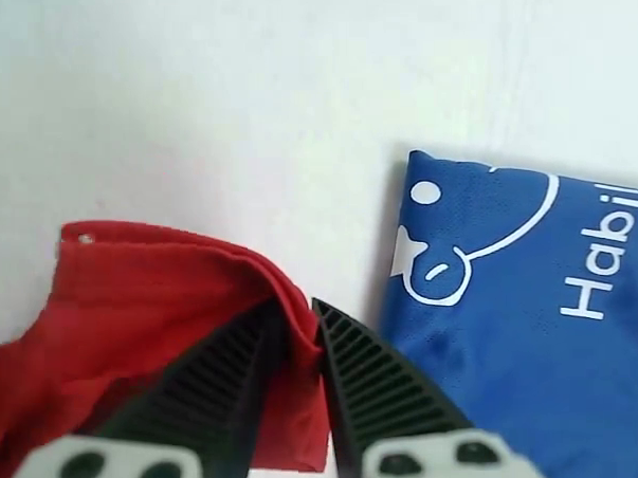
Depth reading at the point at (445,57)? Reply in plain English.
The camera is 20.8 centimetres from the point at (445,57).
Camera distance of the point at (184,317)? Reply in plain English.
That's 15.2 centimetres.
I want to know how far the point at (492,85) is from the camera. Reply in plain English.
Maybe 20.9 centimetres.
